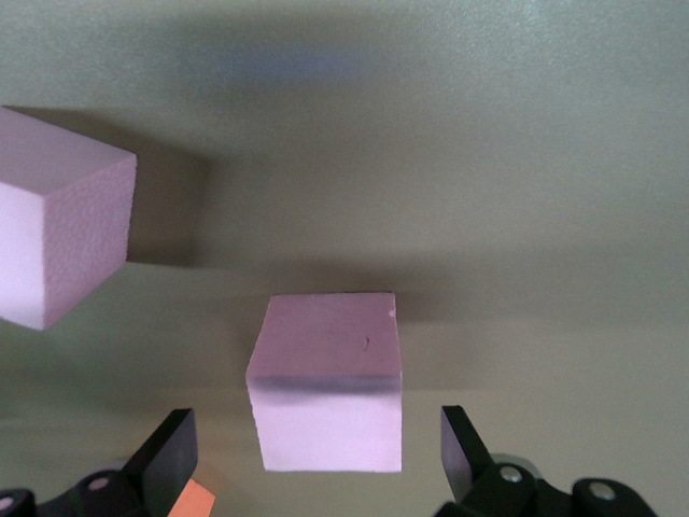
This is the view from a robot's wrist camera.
Operator: Seen from the camera, to align the gripper with the orange block located at <190, 501>, should I move the gripper left or right?
Robot: left
Operator: Swinging the camera left or right: which one points it more away from the pink block located at <66, 182>?
Robot: right
Operator: Cropping away the half of the image with the orange block located at <190, 501>, which half would be kept, left or right?
Robot: right
Operator: If the rule is 'grab the pink block located at <66, 182> unless it is closer to the camera than the orange block located at <190, 501>', should the pink block located at <66, 182> be grabbed?
Robot: no
Operator: Applying a synthetic depth-of-field filter focused right near the lens, which would lose less detail, the pink block located at <66, 182> or the orange block located at <190, 501>?
Robot: the pink block
Operator: If you push the pink block located at <66, 182> toward the centre of the photo, on which side of it are you, left or right?
Robot: left
